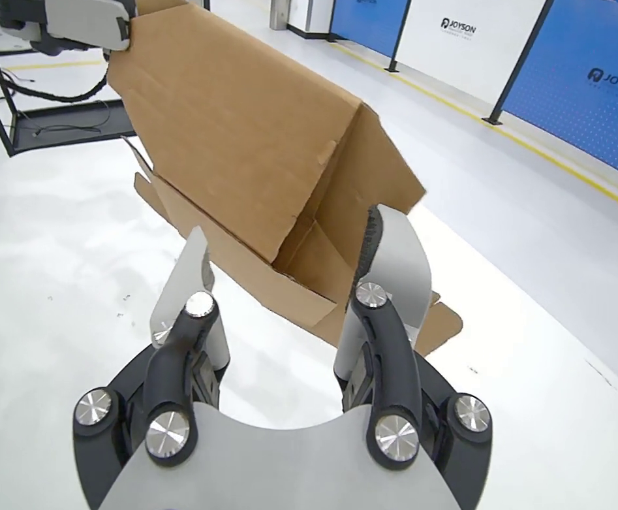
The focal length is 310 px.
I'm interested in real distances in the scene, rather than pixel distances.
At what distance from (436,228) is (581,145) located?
8.469ft

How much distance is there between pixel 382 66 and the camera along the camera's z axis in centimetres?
324.3

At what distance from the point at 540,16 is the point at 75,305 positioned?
3.17m

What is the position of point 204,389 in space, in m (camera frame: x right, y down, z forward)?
(-0.027, 0.033, 0.078)

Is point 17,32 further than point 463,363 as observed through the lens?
No

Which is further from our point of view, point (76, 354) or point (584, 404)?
point (584, 404)

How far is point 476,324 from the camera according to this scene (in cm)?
35.7

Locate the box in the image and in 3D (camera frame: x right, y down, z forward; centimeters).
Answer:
[236,147], at (-3.5, -4.6, 13.3)

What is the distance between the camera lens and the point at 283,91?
117 mm

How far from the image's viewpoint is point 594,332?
124.6 centimetres

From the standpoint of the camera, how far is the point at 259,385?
0.28m

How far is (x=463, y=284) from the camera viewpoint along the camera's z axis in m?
0.39

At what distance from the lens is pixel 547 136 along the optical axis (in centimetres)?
244.9

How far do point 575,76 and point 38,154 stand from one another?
3.00 metres

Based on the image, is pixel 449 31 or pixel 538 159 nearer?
pixel 538 159

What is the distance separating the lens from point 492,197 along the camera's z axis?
1.80 metres

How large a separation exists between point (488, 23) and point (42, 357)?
10.988 feet

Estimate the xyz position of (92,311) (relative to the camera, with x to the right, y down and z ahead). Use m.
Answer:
(-0.214, 0.057, 0.297)
